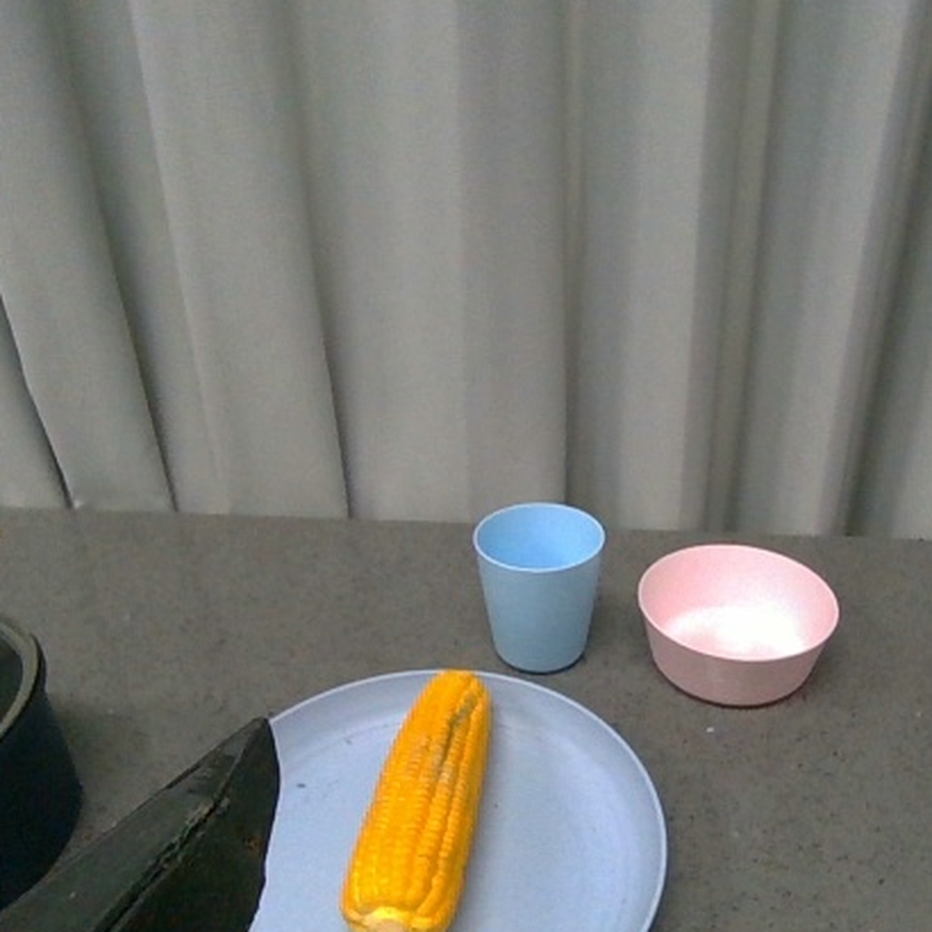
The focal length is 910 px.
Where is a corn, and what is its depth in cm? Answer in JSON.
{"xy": [412, 846], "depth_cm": 37.8}
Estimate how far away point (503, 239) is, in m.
0.604
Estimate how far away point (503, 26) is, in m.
0.540
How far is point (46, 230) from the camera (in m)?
0.595
